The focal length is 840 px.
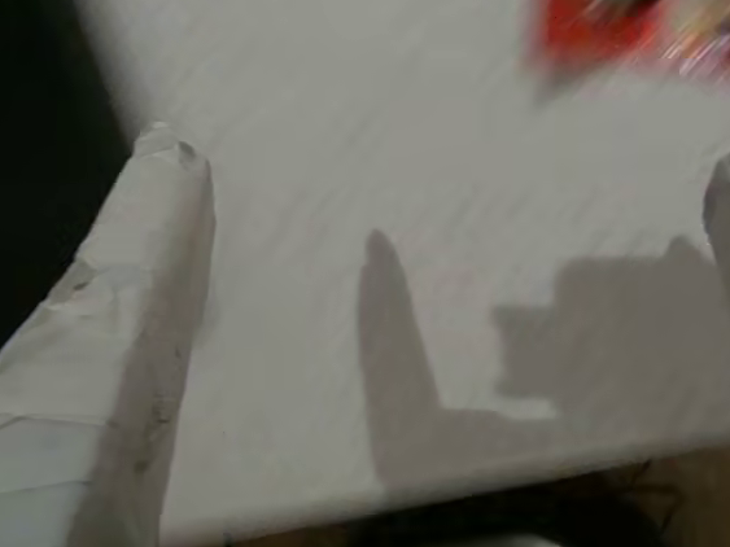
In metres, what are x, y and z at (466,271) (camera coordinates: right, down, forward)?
(0.027, -0.001, 0.228)

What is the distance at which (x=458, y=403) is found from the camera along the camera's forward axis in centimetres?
24.1

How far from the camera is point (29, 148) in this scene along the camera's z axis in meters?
0.25

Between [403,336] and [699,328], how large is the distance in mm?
80

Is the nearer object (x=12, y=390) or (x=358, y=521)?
(x=12, y=390)

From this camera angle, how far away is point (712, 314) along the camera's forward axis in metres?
0.21

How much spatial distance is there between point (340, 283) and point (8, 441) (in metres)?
0.17

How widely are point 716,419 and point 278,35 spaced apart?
0.510ft

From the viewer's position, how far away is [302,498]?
26.7cm

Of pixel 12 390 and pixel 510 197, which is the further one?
pixel 510 197

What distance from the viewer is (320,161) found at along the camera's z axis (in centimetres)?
22.9

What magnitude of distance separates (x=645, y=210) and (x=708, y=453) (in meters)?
0.07

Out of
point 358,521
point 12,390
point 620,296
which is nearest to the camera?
point 12,390

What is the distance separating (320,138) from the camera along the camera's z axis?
22.7 centimetres

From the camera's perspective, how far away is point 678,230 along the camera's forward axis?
208 millimetres

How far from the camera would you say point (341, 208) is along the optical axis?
0.23m

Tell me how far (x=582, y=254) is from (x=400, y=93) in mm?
64

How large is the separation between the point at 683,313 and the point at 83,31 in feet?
0.59

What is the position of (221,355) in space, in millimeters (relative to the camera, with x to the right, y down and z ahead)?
(-44, 25, 258)

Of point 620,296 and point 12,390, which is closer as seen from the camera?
point 12,390

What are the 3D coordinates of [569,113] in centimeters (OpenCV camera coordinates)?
(5.1, -4.0, 20.7)

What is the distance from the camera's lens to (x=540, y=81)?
0.21 metres

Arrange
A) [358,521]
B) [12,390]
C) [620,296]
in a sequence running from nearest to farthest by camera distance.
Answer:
[12,390] < [620,296] < [358,521]
